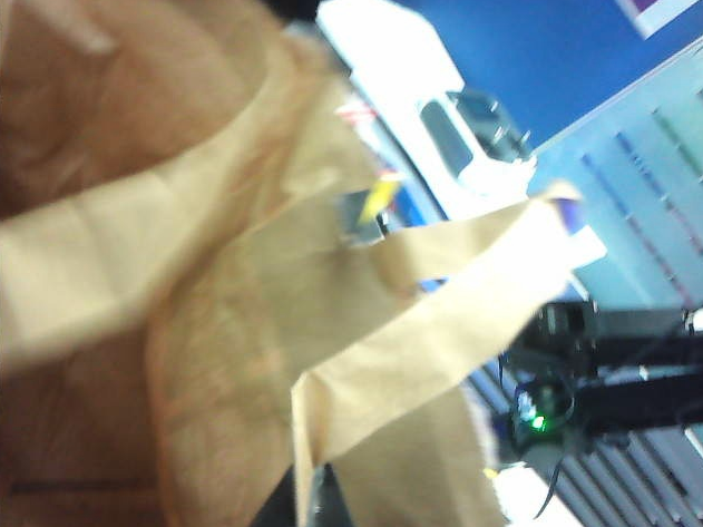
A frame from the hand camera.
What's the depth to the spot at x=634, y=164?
Roughly 86.4 centimeters from the viewpoint.

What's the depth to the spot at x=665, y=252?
Roughly 89.8 centimeters from the viewpoint.

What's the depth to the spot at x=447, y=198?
Roughly 65.3 centimeters from the viewpoint.

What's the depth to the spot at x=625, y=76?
Roughly 74.5 centimeters from the viewpoint.

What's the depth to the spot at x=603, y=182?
Roughly 90.0 centimeters from the viewpoint.

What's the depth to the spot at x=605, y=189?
Roughly 90.3 centimeters from the viewpoint.

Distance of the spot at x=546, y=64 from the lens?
Around 77.6 centimeters.

